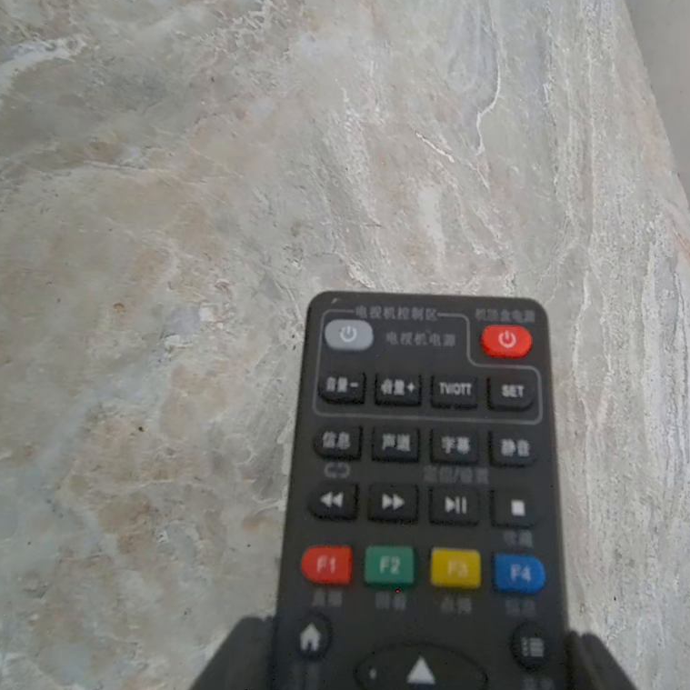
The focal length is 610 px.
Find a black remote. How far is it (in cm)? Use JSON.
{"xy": [417, 661], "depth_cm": 8.4}
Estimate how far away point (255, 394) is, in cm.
23.4
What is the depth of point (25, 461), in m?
0.18
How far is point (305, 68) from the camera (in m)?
0.29
